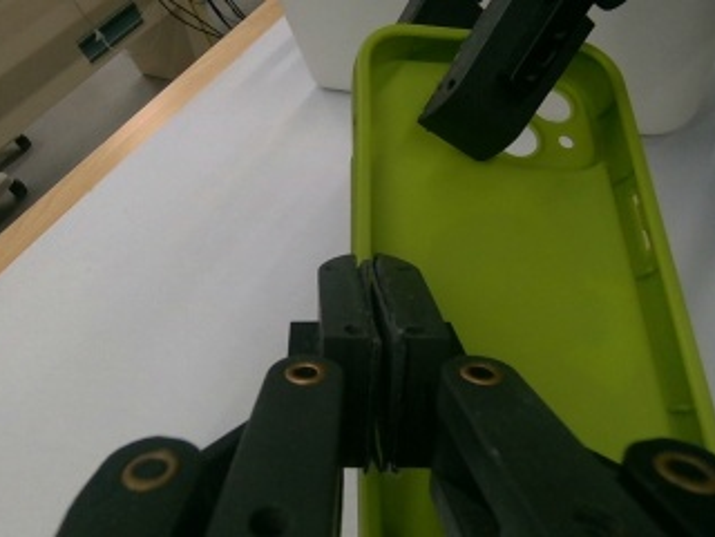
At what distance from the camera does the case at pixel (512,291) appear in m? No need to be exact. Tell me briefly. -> Roughly 0.11 m from the viewpoint.
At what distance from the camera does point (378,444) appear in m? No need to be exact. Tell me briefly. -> Roughly 0.08 m from the viewpoint.
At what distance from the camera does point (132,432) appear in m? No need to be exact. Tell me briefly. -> Roughly 0.25 m from the viewpoint.
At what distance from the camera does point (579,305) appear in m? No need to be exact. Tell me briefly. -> Roughly 0.11 m from the viewpoint.
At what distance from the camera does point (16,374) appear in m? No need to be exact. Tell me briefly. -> Roughly 0.30 m from the viewpoint.
